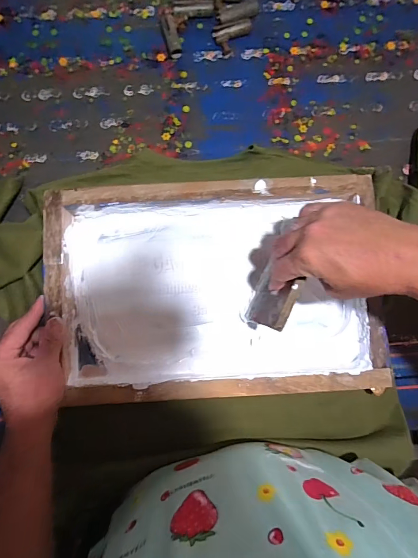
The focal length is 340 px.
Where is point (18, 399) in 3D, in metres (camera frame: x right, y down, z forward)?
(-0.204, 0.130, 0.366)

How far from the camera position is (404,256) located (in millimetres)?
291

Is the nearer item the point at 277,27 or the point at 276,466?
the point at 276,466

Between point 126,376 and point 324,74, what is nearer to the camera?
point 126,376

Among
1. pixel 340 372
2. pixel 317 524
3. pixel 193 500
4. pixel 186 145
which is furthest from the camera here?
pixel 186 145

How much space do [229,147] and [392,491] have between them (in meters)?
0.46

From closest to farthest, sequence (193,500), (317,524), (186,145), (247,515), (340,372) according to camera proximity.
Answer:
(317,524), (247,515), (193,500), (340,372), (186,145)

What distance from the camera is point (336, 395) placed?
46.9cm

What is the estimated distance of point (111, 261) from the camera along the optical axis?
0.46 metres

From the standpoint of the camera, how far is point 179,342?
18.12 inches

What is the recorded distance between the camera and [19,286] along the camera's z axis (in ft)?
1.52

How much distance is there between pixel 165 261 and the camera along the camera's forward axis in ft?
1.55

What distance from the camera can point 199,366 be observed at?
45.3cm

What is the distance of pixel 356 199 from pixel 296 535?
37.4 cm

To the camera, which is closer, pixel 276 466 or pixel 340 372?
pixel 276 466

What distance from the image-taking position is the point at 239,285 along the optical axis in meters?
0.47

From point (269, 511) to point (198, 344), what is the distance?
0.21m

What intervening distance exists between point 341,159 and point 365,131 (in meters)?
0.06

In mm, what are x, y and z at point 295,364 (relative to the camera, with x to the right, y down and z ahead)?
(116, 114, 458)

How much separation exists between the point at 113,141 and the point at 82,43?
0.16 metres

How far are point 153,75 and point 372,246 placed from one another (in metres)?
0.42

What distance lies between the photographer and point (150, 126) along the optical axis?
1.679 feet

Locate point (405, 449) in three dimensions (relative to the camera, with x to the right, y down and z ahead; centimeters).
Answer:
(25.2, 21.7, 43.6)
